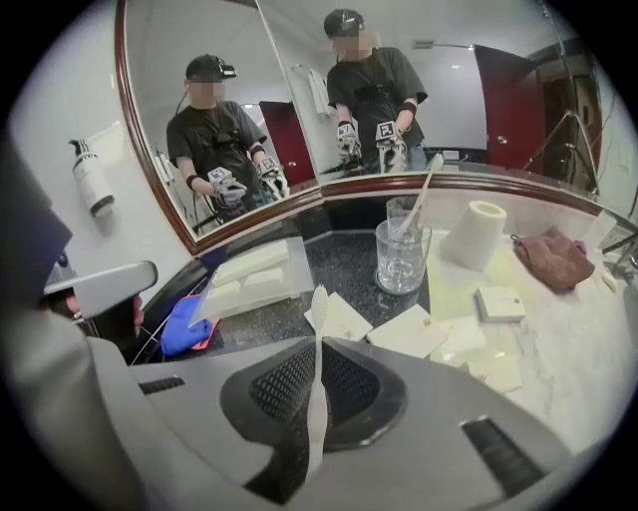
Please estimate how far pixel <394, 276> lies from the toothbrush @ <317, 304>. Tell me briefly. About 0.147 metres, straight-line.
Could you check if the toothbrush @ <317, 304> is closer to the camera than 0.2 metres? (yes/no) yes
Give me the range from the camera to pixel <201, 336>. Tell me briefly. Approximately 0.224 metres.
